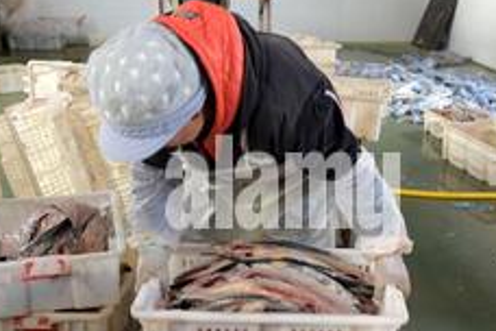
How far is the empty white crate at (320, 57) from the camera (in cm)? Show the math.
Endpoints: (292, 37), (340, 50)
Physical span ≈ 35.4 cm
Apparent span = √((340 - 292)² + (50 - 37)²) = 50 px
Focal length ≈ 670 px
Distance from the camera = focal length · physical span / apparent span = 670 · 35.4 / 50 = 474.4 cm
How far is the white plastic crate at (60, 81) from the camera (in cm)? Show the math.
Endpoints: (25, 80), (85, 80)
Physical span ≈ 30.7 cm
Apparent span = 85 - 25 = 60 px
Distance from the camera = focal length · physical span / apparent span = 670 · 30.7 / 60 = 342.8 cm
